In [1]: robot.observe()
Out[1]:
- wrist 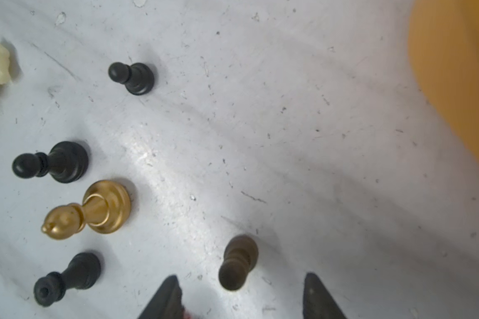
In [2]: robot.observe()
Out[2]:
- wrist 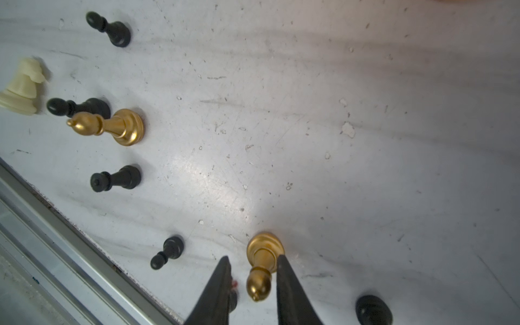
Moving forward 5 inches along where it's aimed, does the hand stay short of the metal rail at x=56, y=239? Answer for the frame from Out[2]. no
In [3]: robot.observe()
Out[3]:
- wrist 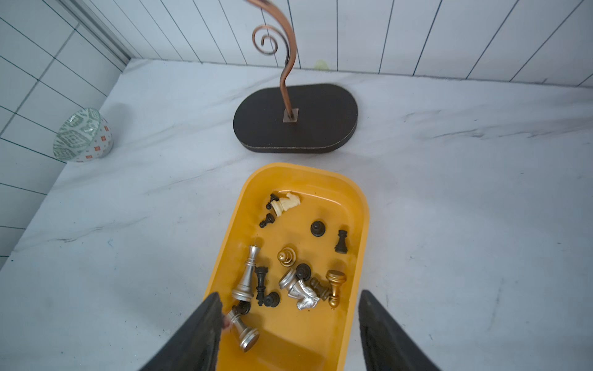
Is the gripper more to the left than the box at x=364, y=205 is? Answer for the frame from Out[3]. yes
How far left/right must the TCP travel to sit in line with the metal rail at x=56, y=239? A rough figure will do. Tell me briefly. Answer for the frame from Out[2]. Approximately 7 inches left.
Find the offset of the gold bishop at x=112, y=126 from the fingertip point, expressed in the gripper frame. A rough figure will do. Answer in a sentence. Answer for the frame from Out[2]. Travel 4 inches left, 2 inches up and 2 inches forward.
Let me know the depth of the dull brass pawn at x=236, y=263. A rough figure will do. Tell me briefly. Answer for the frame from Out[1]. 4 inches, roughly.
